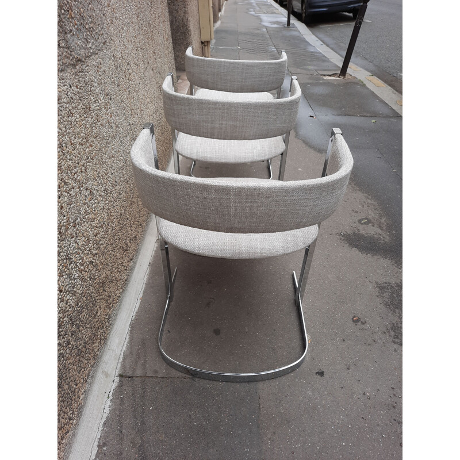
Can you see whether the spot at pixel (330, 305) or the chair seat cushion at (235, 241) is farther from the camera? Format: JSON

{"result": "spot at pixel (330, 305)"}

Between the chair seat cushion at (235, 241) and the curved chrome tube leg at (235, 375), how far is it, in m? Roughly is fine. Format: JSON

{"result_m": 0.4}

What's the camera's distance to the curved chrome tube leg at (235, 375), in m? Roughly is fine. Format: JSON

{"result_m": 1.3}

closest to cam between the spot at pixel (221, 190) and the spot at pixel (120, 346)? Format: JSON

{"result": "spot at pixel (221, 190)"}

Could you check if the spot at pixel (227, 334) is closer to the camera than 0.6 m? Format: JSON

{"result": false}

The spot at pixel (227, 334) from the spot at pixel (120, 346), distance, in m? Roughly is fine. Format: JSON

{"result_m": 0.4}

